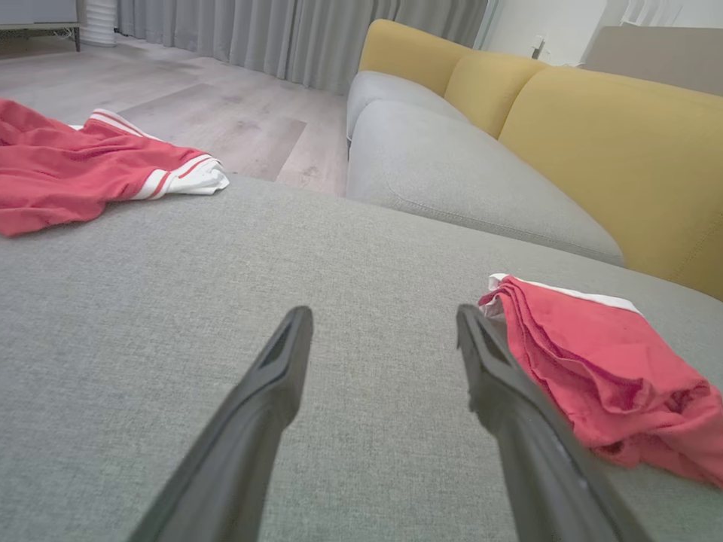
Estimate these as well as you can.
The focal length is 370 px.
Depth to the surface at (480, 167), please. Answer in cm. The camera is 84.0 centimeters from the surface at (480, 167).
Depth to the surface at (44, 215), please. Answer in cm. The depth is 26.5 centimeters.
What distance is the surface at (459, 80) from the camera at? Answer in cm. The surface at (459, 80) sits about 234.1 centimeters away.
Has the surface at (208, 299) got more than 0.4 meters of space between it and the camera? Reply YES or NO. NO.
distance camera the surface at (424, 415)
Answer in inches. Around 8.4 inches.
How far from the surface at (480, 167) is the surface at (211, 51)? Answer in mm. Looks like 3438 millimeters.
